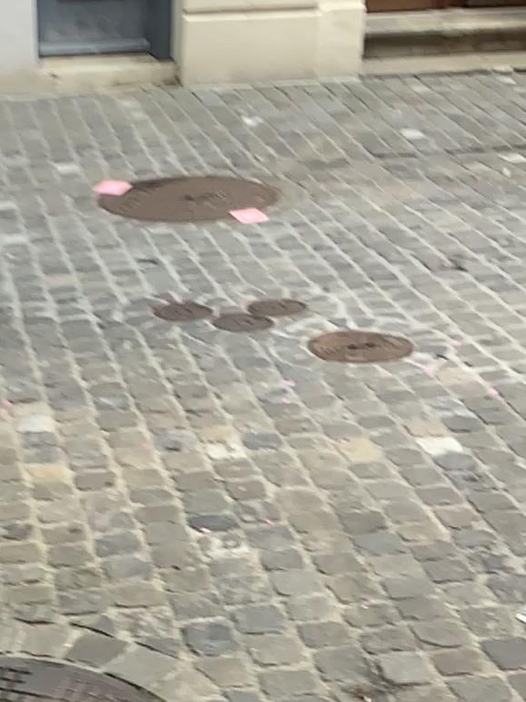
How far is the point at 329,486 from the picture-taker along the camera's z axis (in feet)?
10.9

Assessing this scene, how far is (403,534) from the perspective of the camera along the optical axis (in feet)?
10.2

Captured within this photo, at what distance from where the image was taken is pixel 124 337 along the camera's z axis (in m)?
4.29

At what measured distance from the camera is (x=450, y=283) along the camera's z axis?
4789 millimetres

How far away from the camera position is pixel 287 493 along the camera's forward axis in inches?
129

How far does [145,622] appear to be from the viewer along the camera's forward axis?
2.75m
